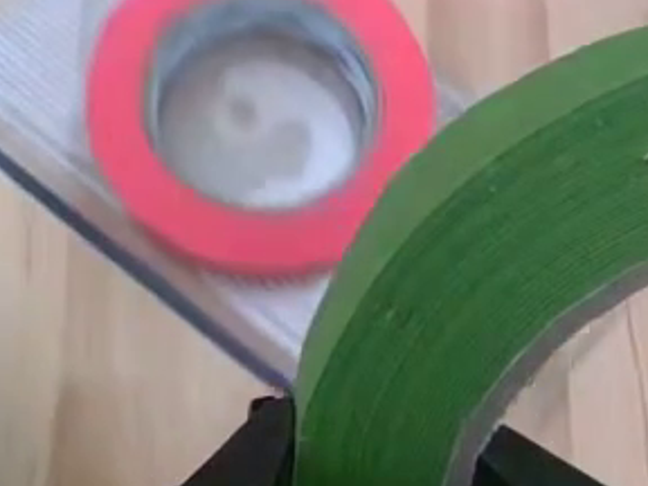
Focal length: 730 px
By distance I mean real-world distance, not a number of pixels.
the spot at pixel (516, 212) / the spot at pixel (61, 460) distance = 9 in
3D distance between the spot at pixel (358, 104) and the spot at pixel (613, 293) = 8 in
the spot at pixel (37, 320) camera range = 10 in
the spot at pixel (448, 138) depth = 4 in
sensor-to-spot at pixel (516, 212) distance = 3 in
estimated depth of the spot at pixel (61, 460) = 10 in
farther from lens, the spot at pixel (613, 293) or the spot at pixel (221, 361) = The spot at pixel (221, 361)
